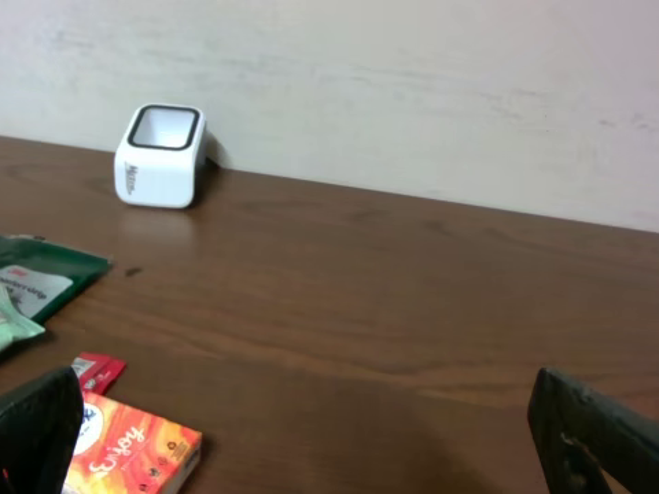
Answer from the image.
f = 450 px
Estimate the camera's range to the surface at (418, 39). Use centimetres. Leave out the unit.
Answer: 51.7
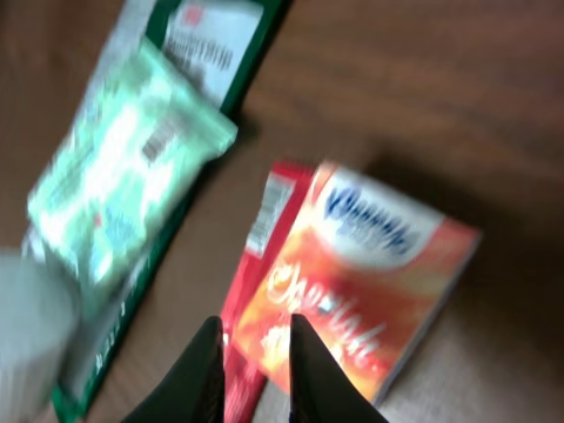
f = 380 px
Estimate the camera's range to the surface at (380, 341). Use centimetres. Leave out the unit.
Answer: 11.4
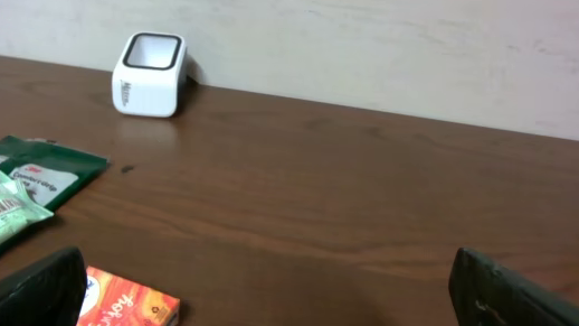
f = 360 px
Estimate the camera's range to the surface at (459, 99). Use centimetres. Leave out the unit.
Answer: 58.7
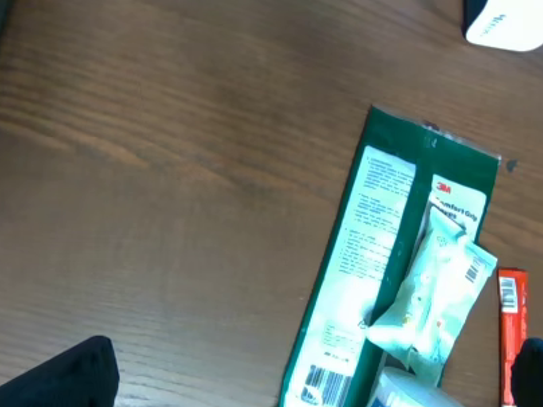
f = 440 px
Estimate the camera's range to the surface at (100, 378). Use centimetres. Leave out the unit.
Answer: 9.4
